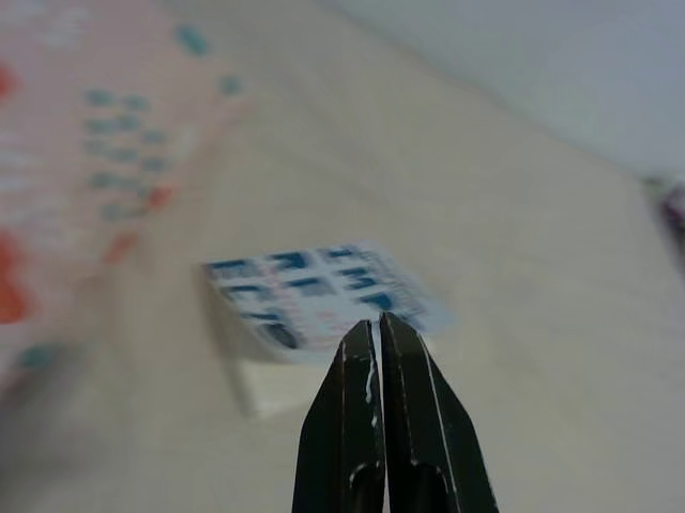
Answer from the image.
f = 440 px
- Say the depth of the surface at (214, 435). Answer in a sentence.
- The surface at (214, 435) sits 30.8 centimeters from the camera.
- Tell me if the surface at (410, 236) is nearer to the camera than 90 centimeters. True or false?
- True
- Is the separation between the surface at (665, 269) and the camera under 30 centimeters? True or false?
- False
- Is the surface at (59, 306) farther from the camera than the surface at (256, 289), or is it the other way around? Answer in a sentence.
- Between the surface at (59, 306) and the surface at (256, 289), the more distant from the lens is the surface at (256, 289).
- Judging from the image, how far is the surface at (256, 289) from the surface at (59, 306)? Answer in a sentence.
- The straight-line distance between the surface at (256, 289) and the surface at (59, 306) is 15.0 centimeters.
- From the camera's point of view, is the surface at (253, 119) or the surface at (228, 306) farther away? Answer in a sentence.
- Comparing the surface at (228, 306) with the surface at (253, 119), the object at greater depth is the surface at (253, 119).
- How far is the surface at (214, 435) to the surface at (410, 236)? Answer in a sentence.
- A straight line from the surface at (214, 435) to the surface at (410, 236) would be 31.2 centimeters long.
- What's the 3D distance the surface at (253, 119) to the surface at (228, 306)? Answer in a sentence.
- The distance separating the surface at (253, 119) and the surface at (228, 306) is roughly 23.8 centimeters.
